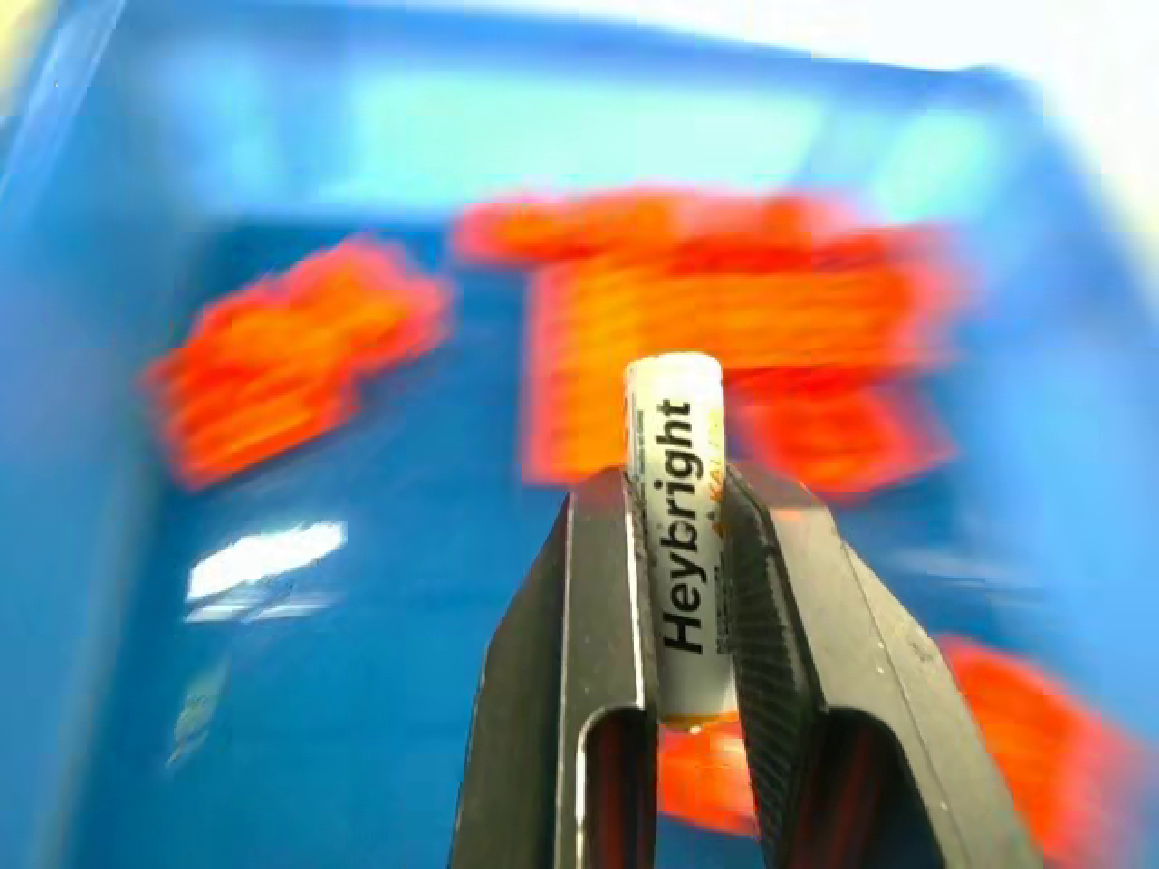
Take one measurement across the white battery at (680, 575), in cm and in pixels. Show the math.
Actual size ≈ 4.7 cm
Endpoints: (671, 353), (687, 724)
Size in the image = √((687 − 671)² + (724 − 353)²) = 371 px
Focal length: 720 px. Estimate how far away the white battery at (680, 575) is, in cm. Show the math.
Depth = focal length × actual size ÷ size in the image = 720 × 4.7 ÷ 371 = 9.1 cm
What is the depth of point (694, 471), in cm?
9.2
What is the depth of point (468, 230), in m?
0.196
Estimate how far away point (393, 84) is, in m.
0.171
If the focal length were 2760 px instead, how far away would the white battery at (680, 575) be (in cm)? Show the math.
Depth = focal length × actual size ÷ size in the image = 2760 × 4.7 ÷ 371 = 35.0 cm
